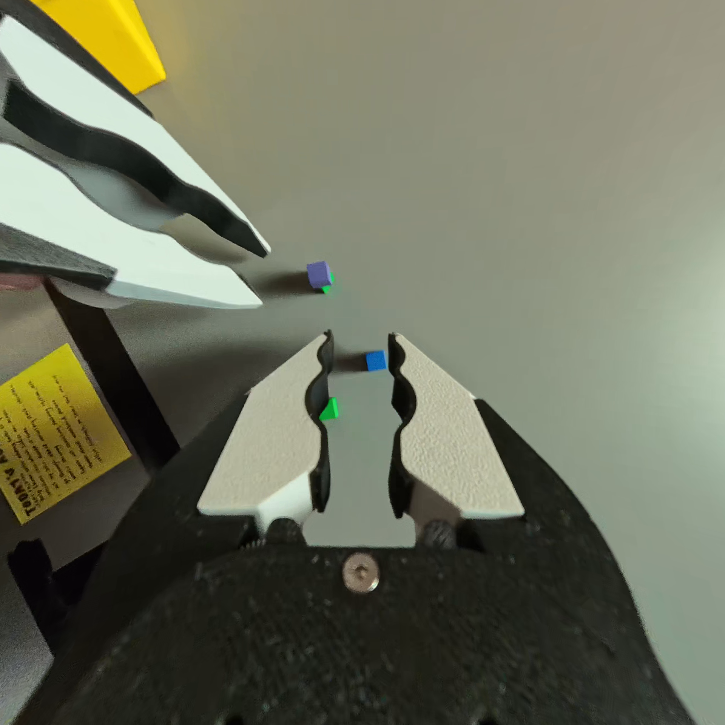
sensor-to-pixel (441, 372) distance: 10 cm
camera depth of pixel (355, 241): 17 cm
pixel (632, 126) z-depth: 16 cm
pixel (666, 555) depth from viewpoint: 16 cm
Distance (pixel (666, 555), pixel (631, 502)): 3 cm
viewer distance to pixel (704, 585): 16 cm
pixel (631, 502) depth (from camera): 16 cm
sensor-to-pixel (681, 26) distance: 16 cm
